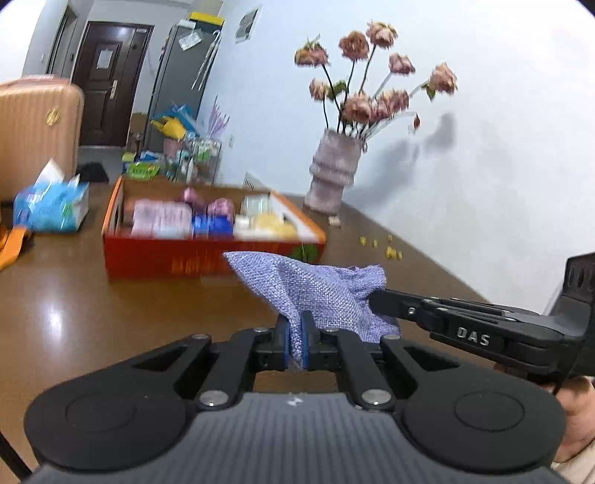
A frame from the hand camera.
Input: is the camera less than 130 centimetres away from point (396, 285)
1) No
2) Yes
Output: 2)
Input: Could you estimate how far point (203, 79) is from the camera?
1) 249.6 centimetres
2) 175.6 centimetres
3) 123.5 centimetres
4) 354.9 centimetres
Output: 1)
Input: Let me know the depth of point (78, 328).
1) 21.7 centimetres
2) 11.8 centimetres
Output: 1)
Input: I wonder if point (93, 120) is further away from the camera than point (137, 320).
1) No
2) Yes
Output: 2)
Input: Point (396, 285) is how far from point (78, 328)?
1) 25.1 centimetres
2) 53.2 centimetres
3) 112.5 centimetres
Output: 2)
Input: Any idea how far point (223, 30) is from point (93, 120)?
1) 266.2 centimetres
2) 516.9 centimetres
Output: 1)
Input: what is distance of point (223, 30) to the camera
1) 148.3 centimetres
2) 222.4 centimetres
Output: 2)
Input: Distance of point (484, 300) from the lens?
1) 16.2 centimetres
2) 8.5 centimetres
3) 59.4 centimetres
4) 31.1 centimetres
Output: 3)
